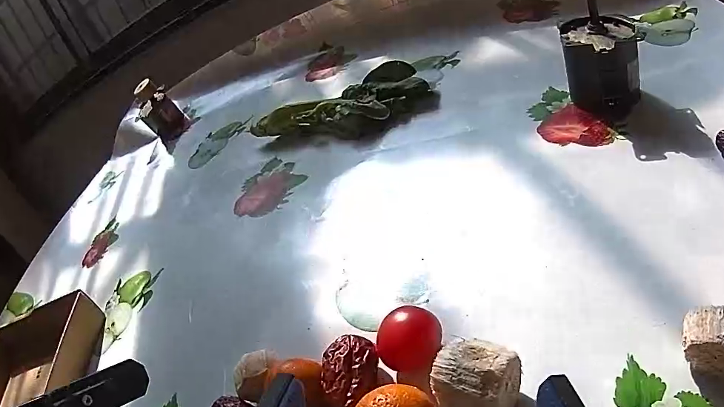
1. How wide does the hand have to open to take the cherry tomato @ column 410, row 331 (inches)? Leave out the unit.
1.2
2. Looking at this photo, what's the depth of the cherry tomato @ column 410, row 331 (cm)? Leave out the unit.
20.9
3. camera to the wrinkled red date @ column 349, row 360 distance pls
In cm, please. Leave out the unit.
21.0
